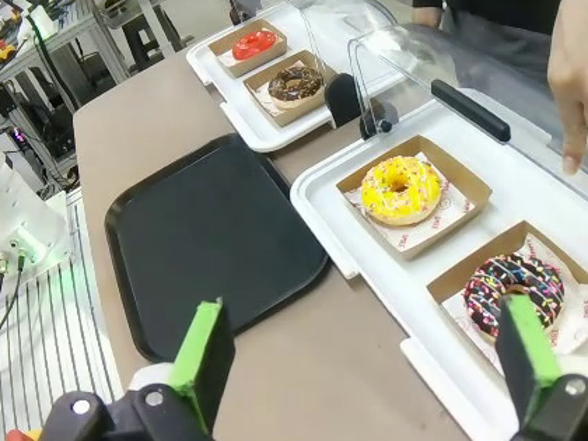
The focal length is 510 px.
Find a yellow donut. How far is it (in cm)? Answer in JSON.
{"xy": [402, 189], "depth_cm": 58.8}
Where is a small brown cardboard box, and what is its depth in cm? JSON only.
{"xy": [417, 144], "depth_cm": 63.7}
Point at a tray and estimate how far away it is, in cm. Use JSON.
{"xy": [532, 196], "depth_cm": 55.6}
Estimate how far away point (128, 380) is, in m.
0.504
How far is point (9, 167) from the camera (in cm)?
81.9
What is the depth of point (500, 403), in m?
0.394
